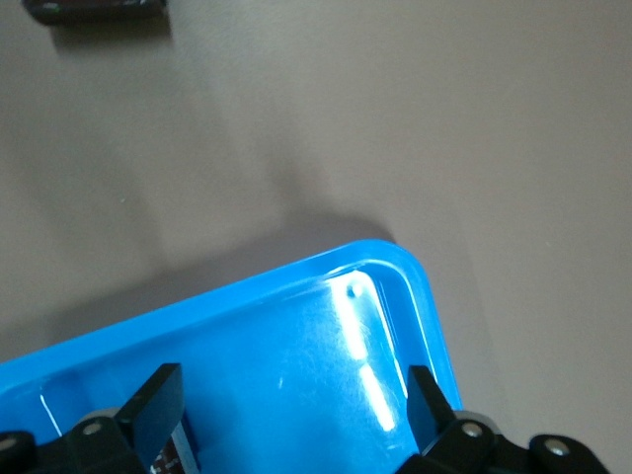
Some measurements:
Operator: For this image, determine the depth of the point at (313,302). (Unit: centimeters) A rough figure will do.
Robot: 24
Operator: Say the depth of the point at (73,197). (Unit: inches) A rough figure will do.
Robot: 9
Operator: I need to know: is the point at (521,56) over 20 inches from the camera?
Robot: No.
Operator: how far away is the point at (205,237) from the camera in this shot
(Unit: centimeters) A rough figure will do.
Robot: 23
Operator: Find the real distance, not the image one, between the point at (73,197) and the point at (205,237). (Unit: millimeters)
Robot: 77
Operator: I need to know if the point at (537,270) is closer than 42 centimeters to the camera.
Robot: Yes.
